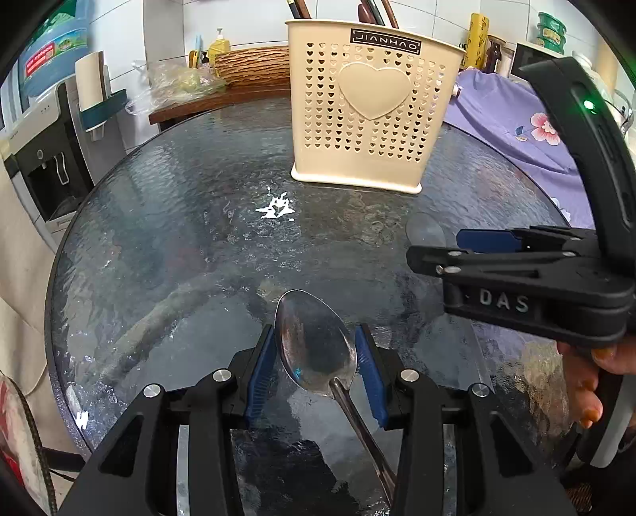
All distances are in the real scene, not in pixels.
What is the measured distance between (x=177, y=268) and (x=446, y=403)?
17.9 centimetres

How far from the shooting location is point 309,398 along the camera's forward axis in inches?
4.36

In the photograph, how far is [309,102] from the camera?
166 millimetres

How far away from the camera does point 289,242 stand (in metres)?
0.177

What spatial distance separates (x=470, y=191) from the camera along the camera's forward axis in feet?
0.813

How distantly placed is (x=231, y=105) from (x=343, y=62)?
1.499 feet

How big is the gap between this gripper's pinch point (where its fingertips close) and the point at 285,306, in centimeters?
2.3

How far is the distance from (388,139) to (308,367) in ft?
0.618

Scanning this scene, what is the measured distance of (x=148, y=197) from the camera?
8.51 inches

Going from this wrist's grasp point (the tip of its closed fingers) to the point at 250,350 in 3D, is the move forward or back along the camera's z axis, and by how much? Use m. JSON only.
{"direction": "back", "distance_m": 0.036}

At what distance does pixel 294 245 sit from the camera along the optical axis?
17.5 centimetres

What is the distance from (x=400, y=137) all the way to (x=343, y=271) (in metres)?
0.130

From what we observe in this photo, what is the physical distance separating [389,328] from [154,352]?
14.4 centimetres

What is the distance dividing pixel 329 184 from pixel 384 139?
0.228 feet

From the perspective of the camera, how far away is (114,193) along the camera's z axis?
226 mm

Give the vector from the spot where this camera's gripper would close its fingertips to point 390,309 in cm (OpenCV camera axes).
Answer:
(4.6, -0.8, 1.5)

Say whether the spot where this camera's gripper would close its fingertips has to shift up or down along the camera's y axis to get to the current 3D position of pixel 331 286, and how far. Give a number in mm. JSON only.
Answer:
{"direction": "up", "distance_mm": 22}

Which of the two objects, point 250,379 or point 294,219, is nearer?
point 250,379

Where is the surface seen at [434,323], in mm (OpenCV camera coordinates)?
(74, 36, 139)

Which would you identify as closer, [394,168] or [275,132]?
[394,168]

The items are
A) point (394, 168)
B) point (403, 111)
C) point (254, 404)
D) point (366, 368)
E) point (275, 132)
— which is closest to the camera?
point (254, 404)

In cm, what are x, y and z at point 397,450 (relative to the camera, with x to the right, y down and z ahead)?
(4.0, 9.3, 9.2)

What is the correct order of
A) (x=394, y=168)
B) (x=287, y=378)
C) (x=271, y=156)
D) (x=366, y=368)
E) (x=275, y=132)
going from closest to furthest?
(x=366, y=368), (x=287, y=378), (x=394, y=168), (x=271, y=156), (x=275, y=132)

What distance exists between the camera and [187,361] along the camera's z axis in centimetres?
11.7

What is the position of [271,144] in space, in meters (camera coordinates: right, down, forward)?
(-0.061, -0.163, 0.291)

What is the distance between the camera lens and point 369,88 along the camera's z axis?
5.87 inches

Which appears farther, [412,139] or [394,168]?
[394,168]
